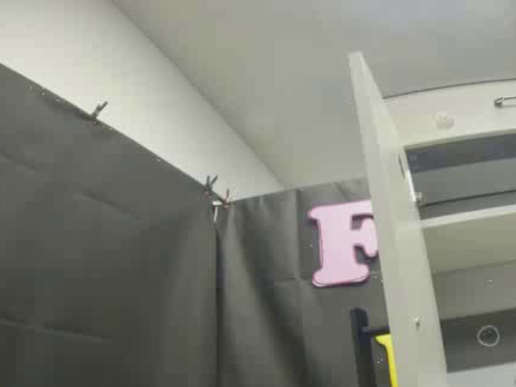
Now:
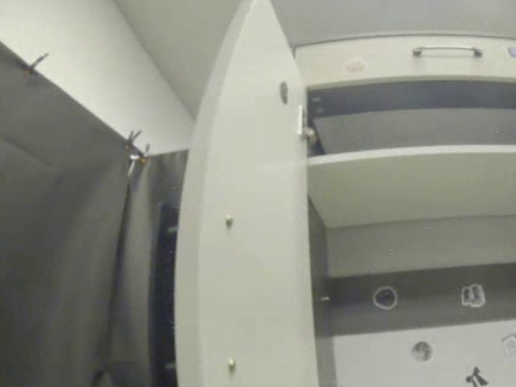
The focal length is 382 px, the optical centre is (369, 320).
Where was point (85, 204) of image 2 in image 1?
[177, 254]
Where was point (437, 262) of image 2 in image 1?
out of view
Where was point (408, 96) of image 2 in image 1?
[495, 148]
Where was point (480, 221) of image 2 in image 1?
out of view
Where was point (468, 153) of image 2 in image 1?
out of view
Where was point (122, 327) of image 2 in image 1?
[231, 370]
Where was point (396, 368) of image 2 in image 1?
out of view
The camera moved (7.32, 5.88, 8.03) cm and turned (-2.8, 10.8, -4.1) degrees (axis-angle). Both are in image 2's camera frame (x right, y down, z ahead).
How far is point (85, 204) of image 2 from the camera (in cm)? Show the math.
Same point in image 1: (177, 254)
Lens distortion: too large to triangulate
Depth ~ 88.7 cm
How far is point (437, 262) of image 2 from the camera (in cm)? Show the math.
Same point in image 1: out of view, so can't triangulate
Depth ~ 71.3 cm
